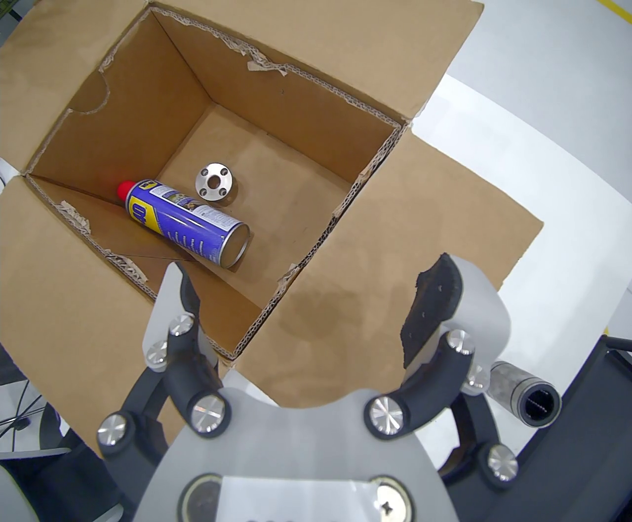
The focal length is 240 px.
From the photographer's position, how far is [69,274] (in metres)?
0.19

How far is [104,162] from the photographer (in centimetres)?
29.0

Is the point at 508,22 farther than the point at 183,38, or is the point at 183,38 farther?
the point at 508,22

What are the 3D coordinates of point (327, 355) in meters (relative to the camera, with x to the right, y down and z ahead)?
(0.014, 0.073, 0.169)

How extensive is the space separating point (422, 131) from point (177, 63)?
34.8 centimetres

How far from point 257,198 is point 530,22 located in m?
0.58

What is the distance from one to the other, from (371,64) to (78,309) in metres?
0.31

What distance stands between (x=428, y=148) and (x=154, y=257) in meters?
0.28

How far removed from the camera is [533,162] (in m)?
0.32

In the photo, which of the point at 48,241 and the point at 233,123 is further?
the point at 233,123

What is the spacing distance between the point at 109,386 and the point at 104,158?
0.891 ft

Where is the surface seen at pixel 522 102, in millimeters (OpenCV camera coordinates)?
(337, -238, 334)

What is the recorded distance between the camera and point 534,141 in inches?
12.53

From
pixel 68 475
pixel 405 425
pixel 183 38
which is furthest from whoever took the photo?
pixel 68 475

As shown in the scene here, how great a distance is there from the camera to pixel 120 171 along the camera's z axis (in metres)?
0.32

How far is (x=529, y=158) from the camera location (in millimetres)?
316

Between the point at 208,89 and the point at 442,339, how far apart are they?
0.42 meters

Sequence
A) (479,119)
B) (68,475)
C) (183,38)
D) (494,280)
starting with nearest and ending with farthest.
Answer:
(494,280)
(183,38)
(479,119)
(68,475)

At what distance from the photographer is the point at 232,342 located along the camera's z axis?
201 millimetres

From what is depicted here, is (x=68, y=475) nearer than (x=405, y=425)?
No

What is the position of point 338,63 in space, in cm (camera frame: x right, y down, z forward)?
(2.6, -15.5, 18.4)

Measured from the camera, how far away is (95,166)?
0.28 m

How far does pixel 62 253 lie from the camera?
19.6 centimetres
